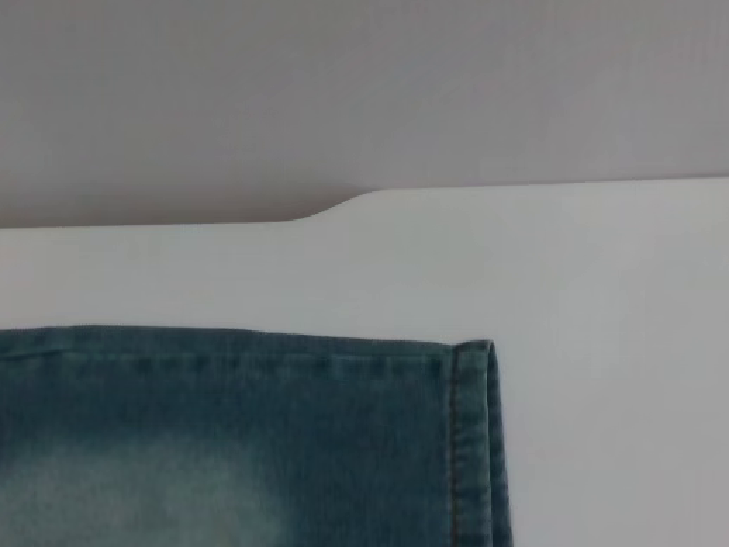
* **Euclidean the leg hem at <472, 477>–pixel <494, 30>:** 210 mm.
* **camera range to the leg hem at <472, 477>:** 362 mm.
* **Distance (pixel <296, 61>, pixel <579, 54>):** 142 mm.
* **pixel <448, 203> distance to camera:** 490 mm.
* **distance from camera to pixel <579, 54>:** 412 mm.
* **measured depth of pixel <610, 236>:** 452 mm.
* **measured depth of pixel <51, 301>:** 485 mm.
